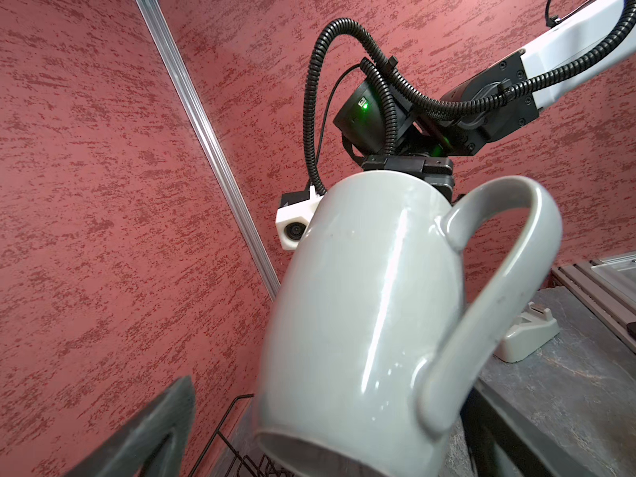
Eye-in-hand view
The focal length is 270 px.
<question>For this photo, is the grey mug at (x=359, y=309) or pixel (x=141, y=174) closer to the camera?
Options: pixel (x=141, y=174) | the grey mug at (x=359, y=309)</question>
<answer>the grey mug at (x=359, y=309)</answer>
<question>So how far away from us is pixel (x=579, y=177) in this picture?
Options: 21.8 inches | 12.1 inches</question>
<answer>21.8 inches</answer>
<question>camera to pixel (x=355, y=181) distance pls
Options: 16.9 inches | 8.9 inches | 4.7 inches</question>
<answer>4.7 inches</answer>
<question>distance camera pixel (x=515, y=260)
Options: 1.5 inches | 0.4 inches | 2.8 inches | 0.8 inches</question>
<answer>2.8 inches</answer>
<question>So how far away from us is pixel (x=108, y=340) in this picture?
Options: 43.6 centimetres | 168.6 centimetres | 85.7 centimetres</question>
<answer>43.6 centimetres</answer>
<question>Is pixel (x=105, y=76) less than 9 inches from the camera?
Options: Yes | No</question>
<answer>No</answer>
